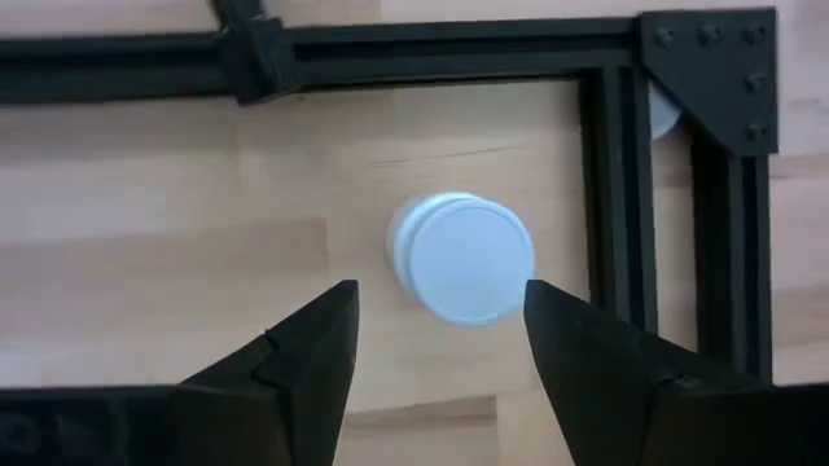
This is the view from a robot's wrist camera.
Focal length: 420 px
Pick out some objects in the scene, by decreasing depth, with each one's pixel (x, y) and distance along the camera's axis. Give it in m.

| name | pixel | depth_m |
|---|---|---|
| white round object | [665, 114] | 0.173 |
| black aluminum frame | [719, 66] | 0.169 |
| white round object | [466, 258] | 0.116 |

